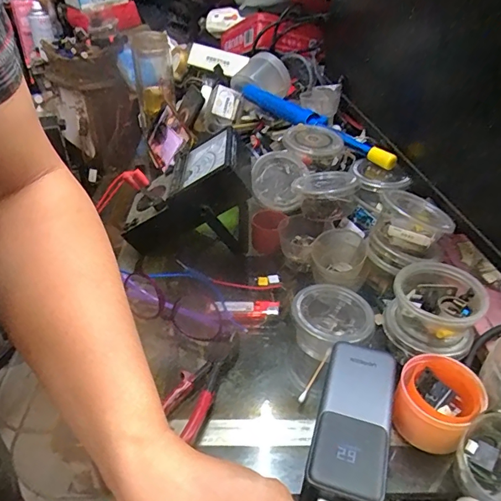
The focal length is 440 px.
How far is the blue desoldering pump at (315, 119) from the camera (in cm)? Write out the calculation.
Opposite edges: (241, 88), (396, 163)
Actual size: about 25.3 cm
Size in pixels = sqrt((396 - 241)^2 + (163 - 88)^2) = 172 px
Distance from the camera = focal length * actual size / size in pixels = 440 * 25.3 / 172 = 64.7 cm
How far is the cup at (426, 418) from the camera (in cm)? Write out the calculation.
Opposite edges: (439, 354), (439, 454)
Actual size: about 8.2 cm
Size in pixels = 454 - 354 = 100 px
Distance from the camera = focal length * actual size / size in pixels = 440 * 8.2 / 100 = 36.1 cm
